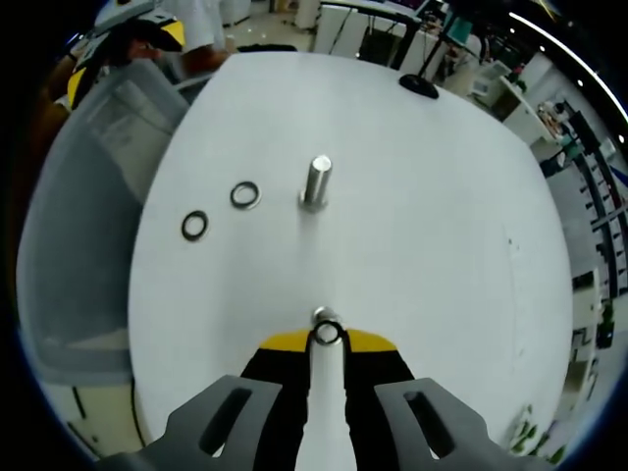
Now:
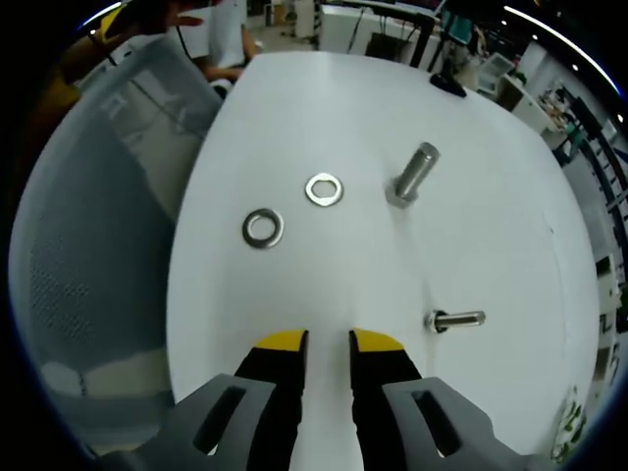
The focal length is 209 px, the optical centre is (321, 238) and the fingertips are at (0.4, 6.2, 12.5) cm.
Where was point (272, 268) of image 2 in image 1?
[201, 258]
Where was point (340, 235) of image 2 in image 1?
[252, 234]
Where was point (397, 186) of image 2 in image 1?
[306, 193]
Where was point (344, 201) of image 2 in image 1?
[261, 205]
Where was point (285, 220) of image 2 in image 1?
[211, 219]
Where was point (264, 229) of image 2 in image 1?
[196, 226]
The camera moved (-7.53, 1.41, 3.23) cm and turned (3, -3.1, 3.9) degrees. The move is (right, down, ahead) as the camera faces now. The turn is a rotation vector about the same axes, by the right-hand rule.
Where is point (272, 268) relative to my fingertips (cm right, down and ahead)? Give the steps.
Match in image 1: (201, 258)
Lens distortion: too large to triangulate
Estimated depth ≈ 15.9 cm
Right of the camera ≈ -3.9 cm
Down from the camera ≈ 2.3 cm
Offset = (right, down, depth) − fingertips = (-3.9, 2.3, 15.9) − (0.4, 6.2, 12.5) = (-4.3, -3.9, 3.4) cm
Would closing now pinch that exact spot? no
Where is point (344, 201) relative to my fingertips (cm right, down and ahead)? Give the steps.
Match in image 1: (261, 205)
Lens distortion: small
Without the rotation = (261, 205) rotated by (-3, 3.1, -3.9) degrees = (272, 220)
Parallax in x = 272 − 344 = -72 px
Pixels from centre = 272 − 321 = -49 px
Depth = (focal length × move right − pixels from centre × move ahead) / parallax = (209 × (-7.53) − (-49) × 3.23) / (-72) = (-1573.77 − (-158.27)) / (-72) = -1415.5 / (-72) = 19.7 cm
Right of the camera = (x − centre x) × depth / focal length = (344 − 321) × 19.7 / 209 = 2.2 cm
Down from the camera = (y − centre y) × depth / focal length = (201 − 238) × 19.7 / 209 = -3.5 cm
Offset = (right, down, depth) − fingertips = (2.2, -3.5, 19.7) − (0.4, 6.2, 12.5) = (1.8, -9.7, 7.2) cm
Would closing now pinch that exact spot? no
